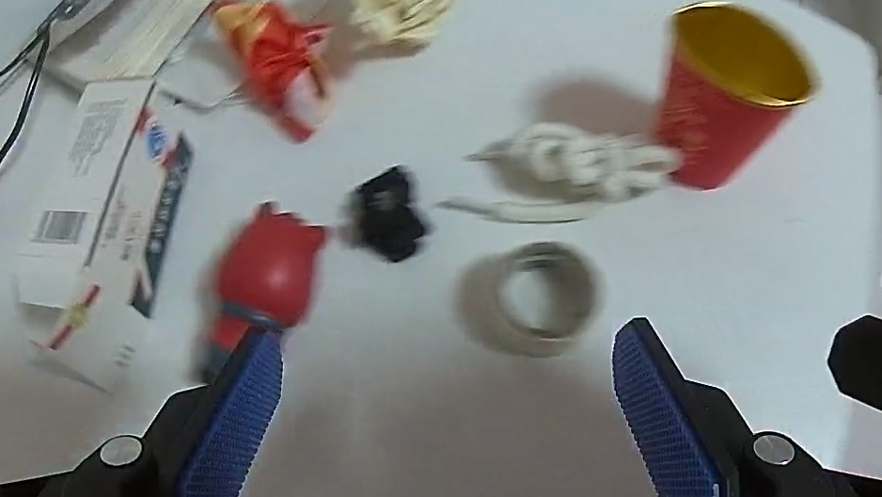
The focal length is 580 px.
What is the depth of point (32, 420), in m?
0.215
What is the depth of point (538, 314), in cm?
25.1
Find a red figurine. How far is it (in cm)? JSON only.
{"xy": [268, 275], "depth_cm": 22.6}
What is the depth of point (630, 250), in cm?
26.8
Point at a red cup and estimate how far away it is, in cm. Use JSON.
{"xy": [727, 96], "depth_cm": 22.8}
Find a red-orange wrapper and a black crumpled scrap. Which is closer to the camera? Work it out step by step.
Red-orange wrapper: pixel (277, 58), depth ≈ 29.5 cm
Black crumpled scrap: pixel (388, 214), depth ≈ 26.6 cm
Compare the depths: 26.6 < 29.5
Answer: black crumpled scrap
